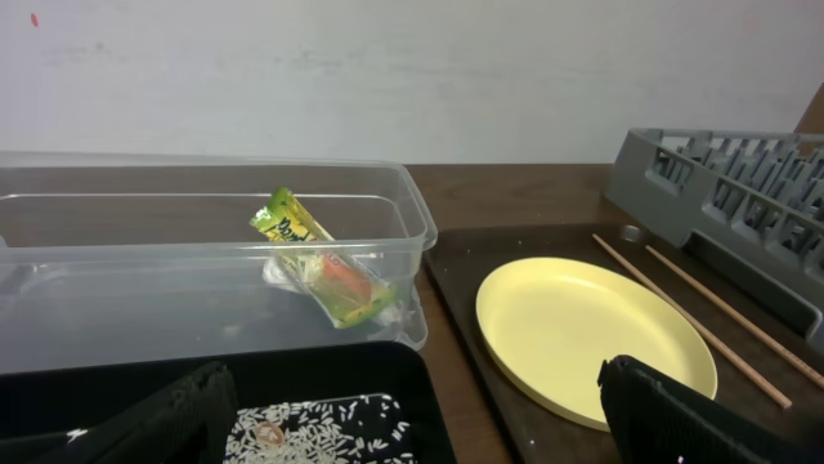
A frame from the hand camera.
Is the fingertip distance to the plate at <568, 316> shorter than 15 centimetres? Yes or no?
No.

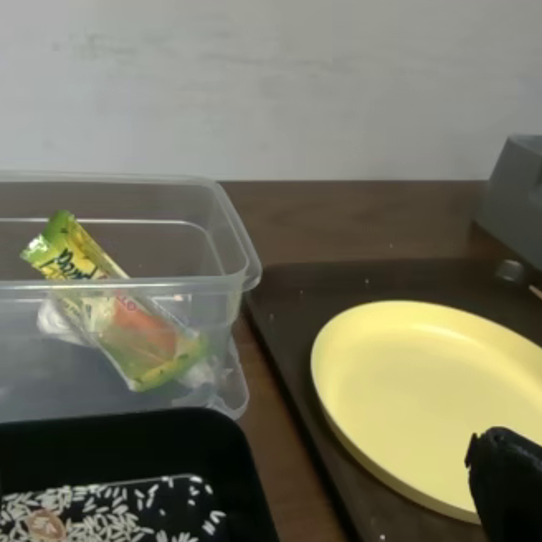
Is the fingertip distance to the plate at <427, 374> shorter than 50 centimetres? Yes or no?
Yes.

